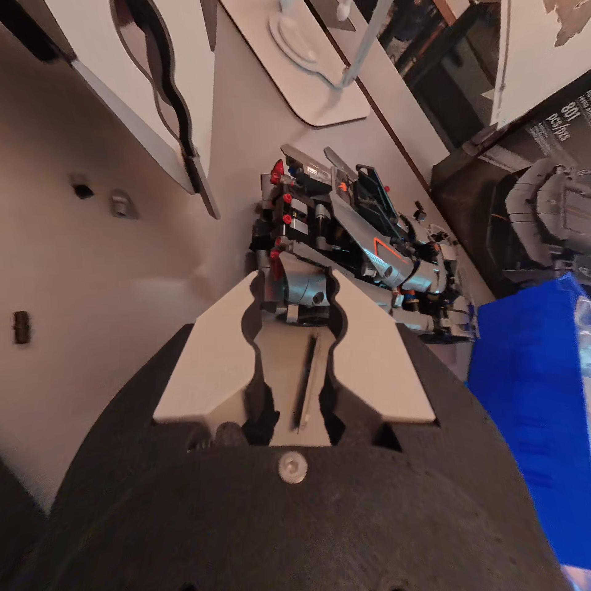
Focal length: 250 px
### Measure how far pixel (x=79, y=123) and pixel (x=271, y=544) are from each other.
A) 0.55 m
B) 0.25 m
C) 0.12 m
B) 0.25 m

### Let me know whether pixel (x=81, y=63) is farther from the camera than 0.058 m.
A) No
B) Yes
B) Yes

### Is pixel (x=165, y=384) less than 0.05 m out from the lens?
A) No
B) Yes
A) No

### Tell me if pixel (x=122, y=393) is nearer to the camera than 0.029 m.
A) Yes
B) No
B) No

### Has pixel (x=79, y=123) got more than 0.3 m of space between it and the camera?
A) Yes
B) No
B) No

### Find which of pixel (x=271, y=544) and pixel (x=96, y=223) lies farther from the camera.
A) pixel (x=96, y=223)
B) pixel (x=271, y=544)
A) pixel (x=96, y=223)

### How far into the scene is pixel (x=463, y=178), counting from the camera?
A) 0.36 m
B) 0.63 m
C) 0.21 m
A) 0.36 m

